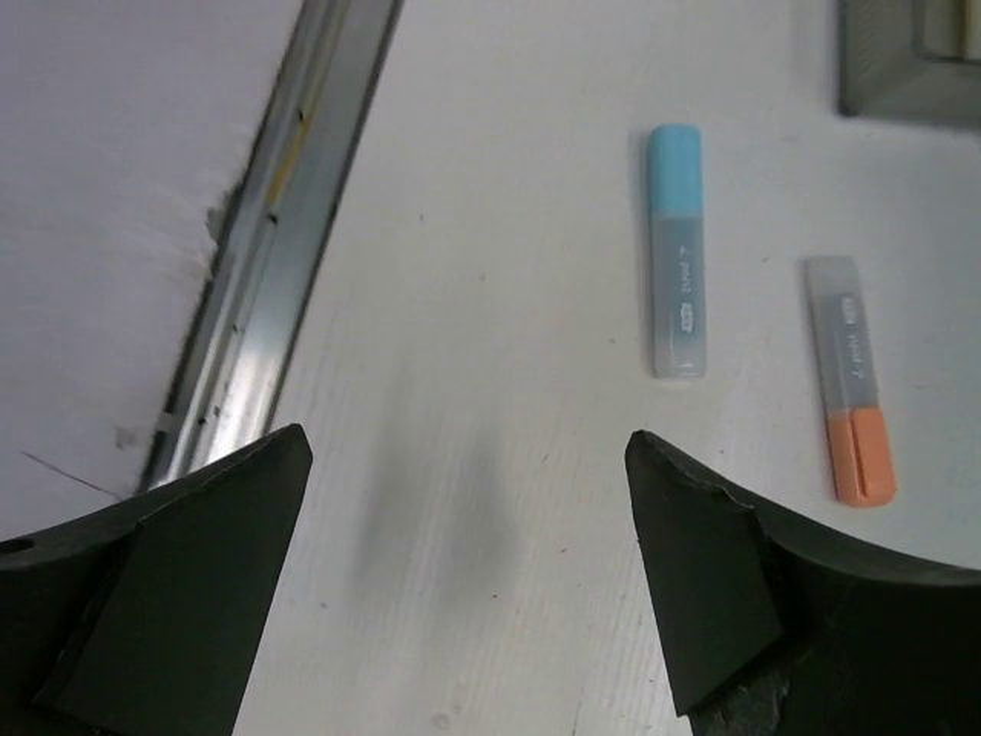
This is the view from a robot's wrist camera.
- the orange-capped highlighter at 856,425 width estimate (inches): 0.9
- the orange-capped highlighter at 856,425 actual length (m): 0.119
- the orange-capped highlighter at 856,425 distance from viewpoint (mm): 271
